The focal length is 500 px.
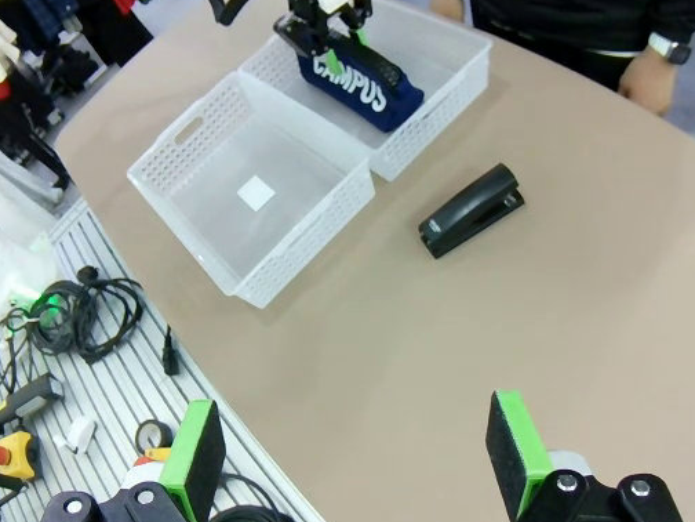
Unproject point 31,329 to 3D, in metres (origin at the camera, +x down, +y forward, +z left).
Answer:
(0.127, 0.805, 0.594)

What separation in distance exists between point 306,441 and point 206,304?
216 mm

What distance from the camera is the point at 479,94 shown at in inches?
24.02

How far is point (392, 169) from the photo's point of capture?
0.570m

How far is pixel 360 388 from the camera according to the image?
1.616 feet

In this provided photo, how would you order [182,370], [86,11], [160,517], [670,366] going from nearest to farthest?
[160,517]
[670,366]
[182,370]
[86,11]

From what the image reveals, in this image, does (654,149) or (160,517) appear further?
(654,149)

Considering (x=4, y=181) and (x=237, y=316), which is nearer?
(x=237, y=316)

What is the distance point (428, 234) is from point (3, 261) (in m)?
0.778

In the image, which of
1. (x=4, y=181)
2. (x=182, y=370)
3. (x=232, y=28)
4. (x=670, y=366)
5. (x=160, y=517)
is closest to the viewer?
(x=160, y=517)

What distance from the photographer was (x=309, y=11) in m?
0.528

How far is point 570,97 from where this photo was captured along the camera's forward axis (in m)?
0.568

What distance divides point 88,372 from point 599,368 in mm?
784

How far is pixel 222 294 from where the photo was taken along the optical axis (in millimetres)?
596

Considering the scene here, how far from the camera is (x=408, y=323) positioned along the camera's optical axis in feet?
1.666

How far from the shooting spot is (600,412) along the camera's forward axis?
1.343ft

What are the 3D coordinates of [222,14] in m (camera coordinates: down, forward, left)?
(-0.288, 0.526, 0.146)

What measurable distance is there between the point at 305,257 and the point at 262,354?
0.387 ft

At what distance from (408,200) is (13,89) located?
2839 millimetres

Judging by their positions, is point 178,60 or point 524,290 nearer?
point 524,290

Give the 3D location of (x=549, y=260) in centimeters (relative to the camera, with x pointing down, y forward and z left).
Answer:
(-0.1, 49.0, -20.9)

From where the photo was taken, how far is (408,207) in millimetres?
568

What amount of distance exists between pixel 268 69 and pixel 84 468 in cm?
69.9
